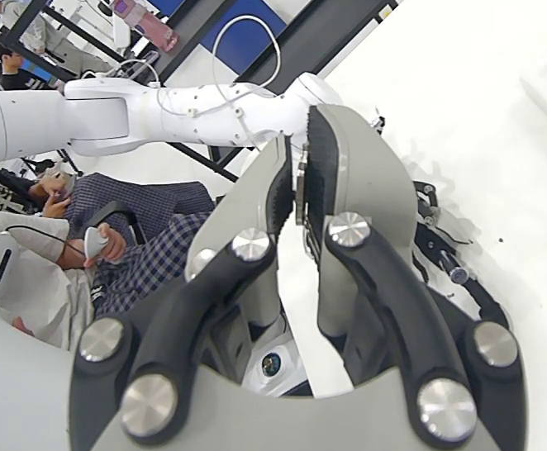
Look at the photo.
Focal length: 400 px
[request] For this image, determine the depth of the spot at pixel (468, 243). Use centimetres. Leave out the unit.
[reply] 45.4
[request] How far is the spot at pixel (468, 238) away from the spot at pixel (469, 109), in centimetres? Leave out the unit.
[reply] 18.4
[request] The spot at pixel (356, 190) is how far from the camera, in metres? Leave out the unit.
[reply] 0.107
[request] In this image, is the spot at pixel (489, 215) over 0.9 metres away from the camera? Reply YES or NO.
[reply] NO
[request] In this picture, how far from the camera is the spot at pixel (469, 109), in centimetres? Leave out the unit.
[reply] 50.3
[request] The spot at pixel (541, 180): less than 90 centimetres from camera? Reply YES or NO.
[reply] YES
